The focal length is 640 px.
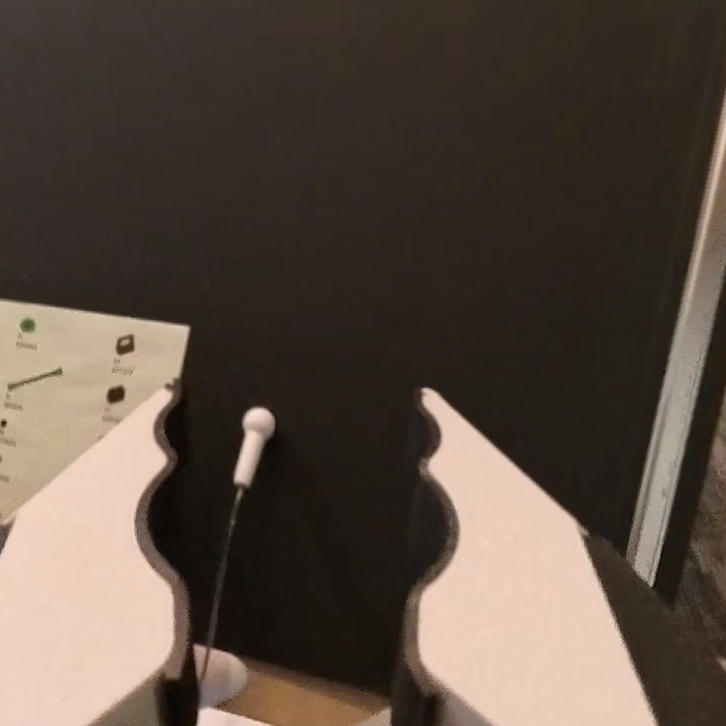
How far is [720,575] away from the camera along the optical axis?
5.404 ft

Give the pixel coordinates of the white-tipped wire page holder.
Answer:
(252, 447)

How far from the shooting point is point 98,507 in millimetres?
89

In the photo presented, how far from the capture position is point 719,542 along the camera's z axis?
1.791m

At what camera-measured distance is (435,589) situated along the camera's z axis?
0.262 ft

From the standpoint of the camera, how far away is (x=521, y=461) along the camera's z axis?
0.644 feet

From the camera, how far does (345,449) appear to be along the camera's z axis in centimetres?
20.3

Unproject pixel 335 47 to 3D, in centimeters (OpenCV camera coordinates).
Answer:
(-1.1, -9.4, 21.1)

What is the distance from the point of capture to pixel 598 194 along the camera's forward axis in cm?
20.0

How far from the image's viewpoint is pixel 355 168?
208mm

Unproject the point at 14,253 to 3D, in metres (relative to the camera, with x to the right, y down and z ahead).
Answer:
(-0.124, -0.037, 0.220)
